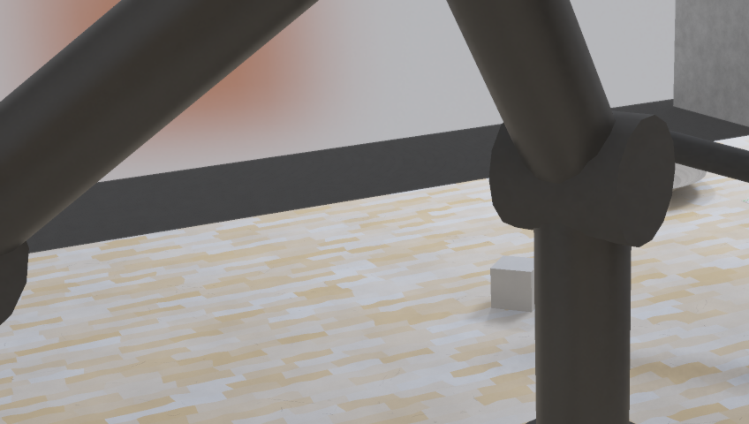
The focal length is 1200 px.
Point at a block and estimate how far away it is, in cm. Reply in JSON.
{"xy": [513, 283], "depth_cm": 90.9}
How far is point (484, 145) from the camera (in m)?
5.53
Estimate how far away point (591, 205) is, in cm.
55.3
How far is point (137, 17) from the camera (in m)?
0.45
